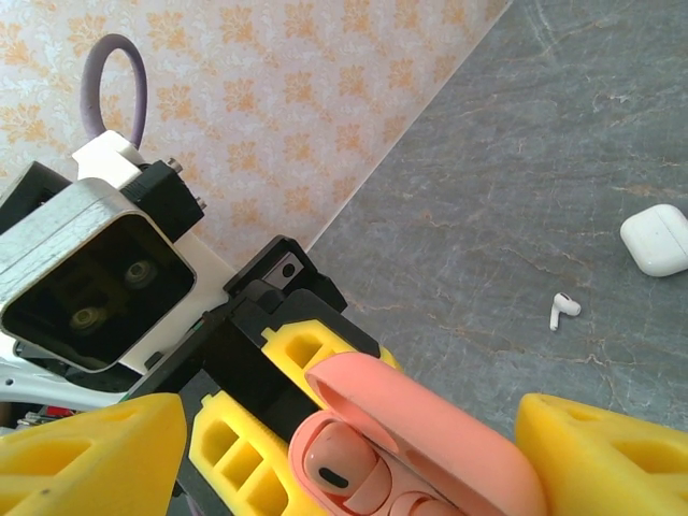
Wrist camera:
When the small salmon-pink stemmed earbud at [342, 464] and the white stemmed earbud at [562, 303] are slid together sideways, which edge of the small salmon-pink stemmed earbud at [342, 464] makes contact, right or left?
right

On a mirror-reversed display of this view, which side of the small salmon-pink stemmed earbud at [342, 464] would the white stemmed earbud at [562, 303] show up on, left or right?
left

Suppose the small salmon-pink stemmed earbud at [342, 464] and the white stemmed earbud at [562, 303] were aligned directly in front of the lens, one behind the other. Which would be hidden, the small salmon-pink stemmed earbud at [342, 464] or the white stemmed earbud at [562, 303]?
the white stemmed earbud

